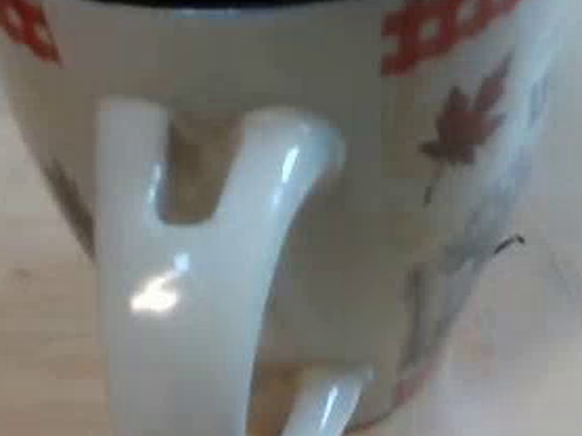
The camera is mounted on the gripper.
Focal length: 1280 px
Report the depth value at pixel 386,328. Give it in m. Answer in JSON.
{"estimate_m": 0.185}
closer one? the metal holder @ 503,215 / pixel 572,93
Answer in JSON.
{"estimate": null}
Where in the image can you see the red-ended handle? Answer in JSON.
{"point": null}
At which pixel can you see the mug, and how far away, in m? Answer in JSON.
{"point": [260, 80], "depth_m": 0.142}
